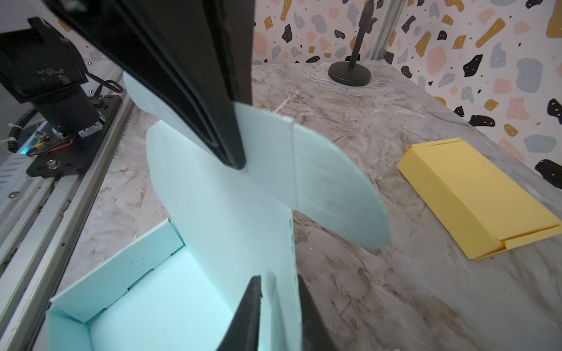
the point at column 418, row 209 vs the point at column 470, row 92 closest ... The point at column 418, row 209
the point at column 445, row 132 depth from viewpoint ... 0.407m
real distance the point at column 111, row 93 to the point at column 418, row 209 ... 0.603m
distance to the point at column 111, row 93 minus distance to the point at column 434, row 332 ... 0.224m
